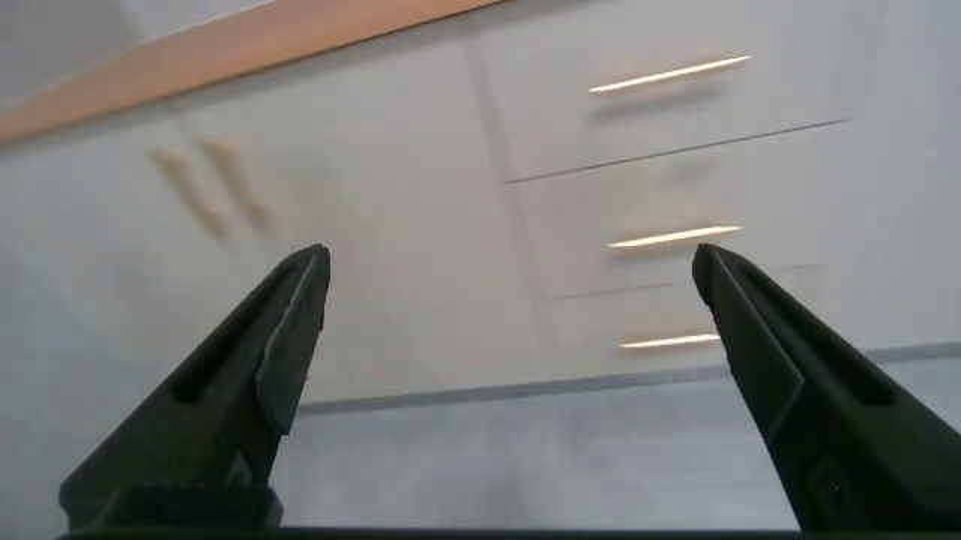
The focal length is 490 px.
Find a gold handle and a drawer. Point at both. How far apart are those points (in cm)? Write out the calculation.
Gold handle: at (171, 164), depth ≈ 69.4 cm
Drawer: at (556, 47), depth ≈ 55.7 cm
Gap across the image ≈ 54.0 cm
Depth gap = 69.4 - 55.7 = 13.7 cm
Straight-line distance = sqrt(gap across the image^2 + depth gap^2) = sqrt(54.0^2 + 13.7^2) = 55.7 cm
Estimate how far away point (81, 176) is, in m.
0.72
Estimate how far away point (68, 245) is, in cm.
81.5
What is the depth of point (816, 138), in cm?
60.5
